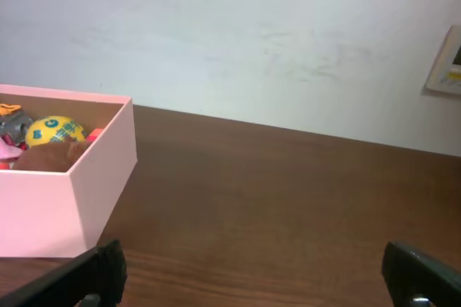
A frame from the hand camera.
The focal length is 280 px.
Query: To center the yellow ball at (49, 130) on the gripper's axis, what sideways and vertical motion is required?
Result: 25.6 cm to the left, 4.4 cm down
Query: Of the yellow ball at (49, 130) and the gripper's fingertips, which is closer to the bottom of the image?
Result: The gripper's fingertips
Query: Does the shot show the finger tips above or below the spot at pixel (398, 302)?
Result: Above
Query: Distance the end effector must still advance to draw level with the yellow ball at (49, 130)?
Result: Approx. 24.3 cm
